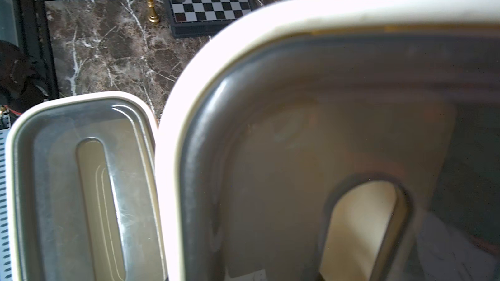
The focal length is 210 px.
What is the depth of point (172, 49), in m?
0.57
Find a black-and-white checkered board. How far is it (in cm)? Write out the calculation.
Pixel: (210, 4)
Edge pixels: (171, 6), (247, 0)
Size in pixels = sqrt((247 - 171)^2 + (6 - 0)^2) = 76 px
Actual size ≈ 22.3 cm
Depth = focal length * actual size / size in pixels = 210 * 22.3 / 76 = 61.6 cm
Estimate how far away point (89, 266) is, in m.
0.16
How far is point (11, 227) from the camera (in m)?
0.16
